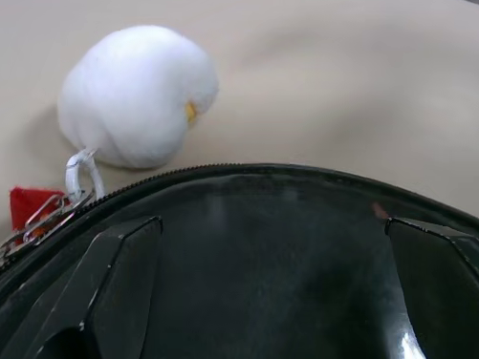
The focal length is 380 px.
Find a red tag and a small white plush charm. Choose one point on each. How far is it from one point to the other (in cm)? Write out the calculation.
Red tag: at (34, 203), depth: about 12.0 cm
Small white plush charm: at (136, 95), depth: about 13.6 cm
Offset across the image: about 4.8 cm
Depth offset = 13.6 - 12.0 = 1.6 cm
Distance = sqrt(offset across the image^2 + depth offset^2) = sqrt(4.8^2 + 1.6^2) = 5.1 cm
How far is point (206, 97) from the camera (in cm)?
16.4
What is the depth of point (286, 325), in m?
0.11
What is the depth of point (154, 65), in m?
0.14
